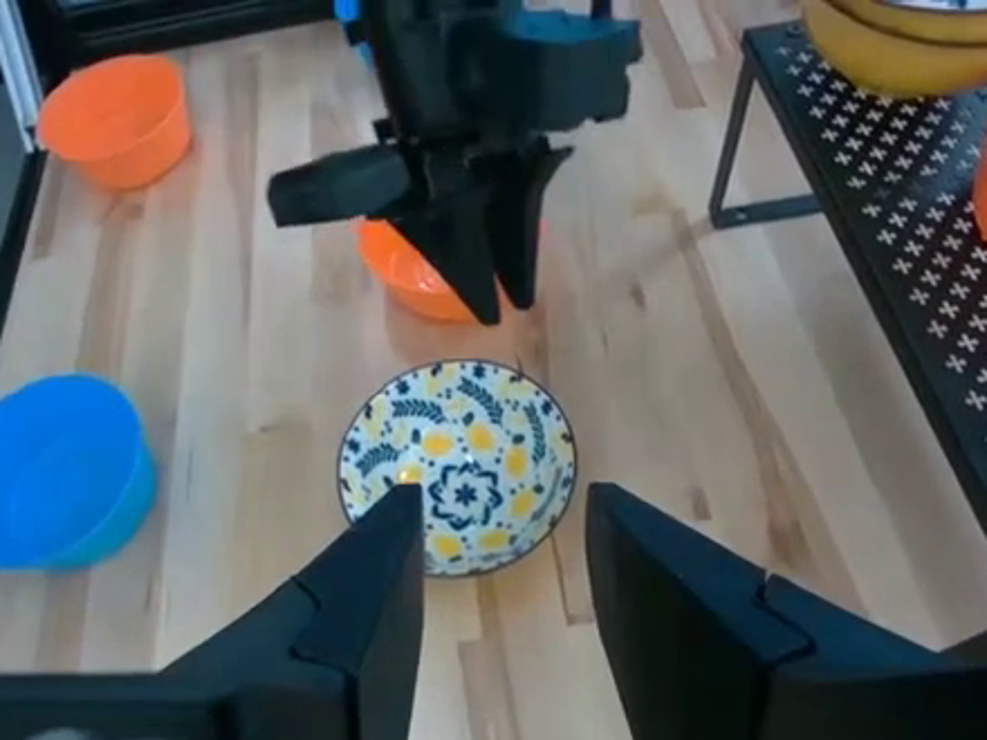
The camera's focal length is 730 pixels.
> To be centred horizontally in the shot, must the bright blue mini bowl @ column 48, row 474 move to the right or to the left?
right
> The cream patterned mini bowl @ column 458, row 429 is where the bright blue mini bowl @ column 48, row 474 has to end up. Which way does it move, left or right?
right
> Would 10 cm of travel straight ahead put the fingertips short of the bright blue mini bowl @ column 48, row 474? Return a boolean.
True
